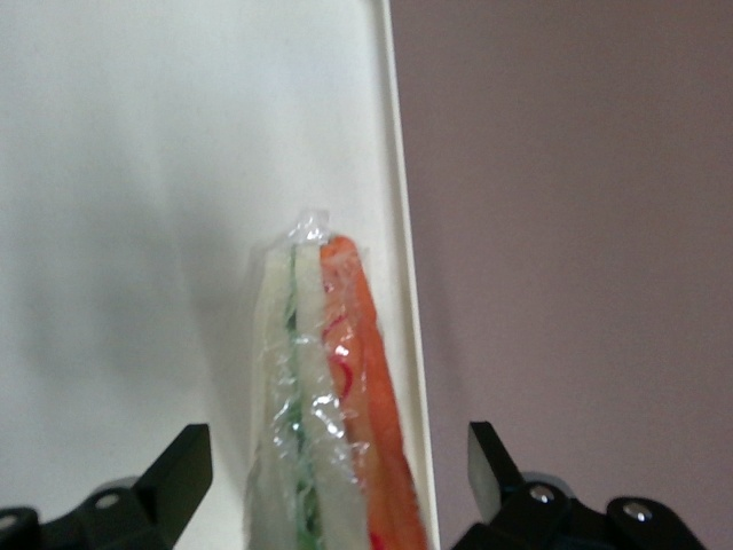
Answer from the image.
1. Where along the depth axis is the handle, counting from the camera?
I don't see any handle in this image.
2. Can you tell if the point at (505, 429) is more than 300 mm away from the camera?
No
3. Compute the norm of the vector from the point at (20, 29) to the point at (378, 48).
Approximately 160 mm
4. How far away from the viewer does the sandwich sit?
Approximately 144 mm
